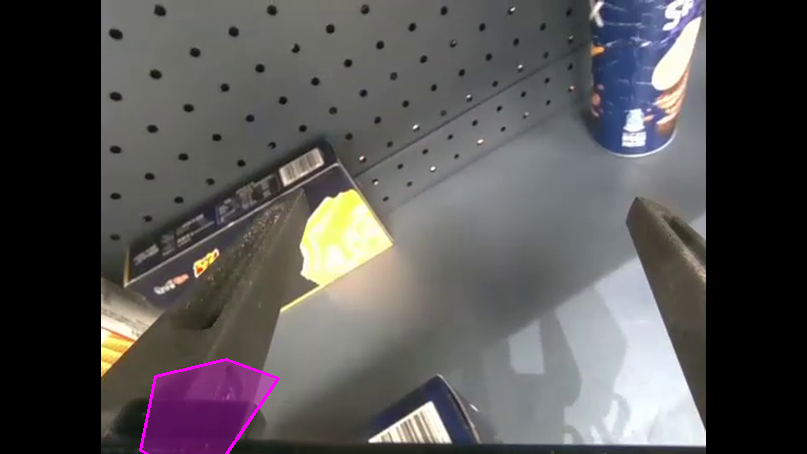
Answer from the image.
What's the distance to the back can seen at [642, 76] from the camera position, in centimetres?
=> 27.0 cm
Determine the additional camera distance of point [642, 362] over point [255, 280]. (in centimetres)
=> 15.5 cm
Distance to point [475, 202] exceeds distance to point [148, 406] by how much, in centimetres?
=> 29.4 cm
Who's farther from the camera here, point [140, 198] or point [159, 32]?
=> Point [140, 198]
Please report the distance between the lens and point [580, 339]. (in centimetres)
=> 26.5 cm
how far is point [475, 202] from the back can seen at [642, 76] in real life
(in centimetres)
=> 15.5 cm
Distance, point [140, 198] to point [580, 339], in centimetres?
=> 30.6 cm
